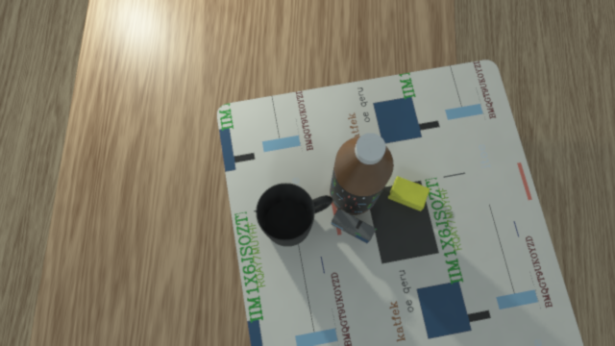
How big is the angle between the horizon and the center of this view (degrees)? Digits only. 75
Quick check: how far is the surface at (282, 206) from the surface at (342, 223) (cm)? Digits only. 9.3
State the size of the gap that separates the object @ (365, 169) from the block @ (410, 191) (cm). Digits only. 1.5
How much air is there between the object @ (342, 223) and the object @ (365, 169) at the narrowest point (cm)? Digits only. 0.5
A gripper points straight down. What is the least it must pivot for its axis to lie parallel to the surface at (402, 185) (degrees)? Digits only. 90
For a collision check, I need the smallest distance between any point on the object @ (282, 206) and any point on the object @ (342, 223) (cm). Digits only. 1.0
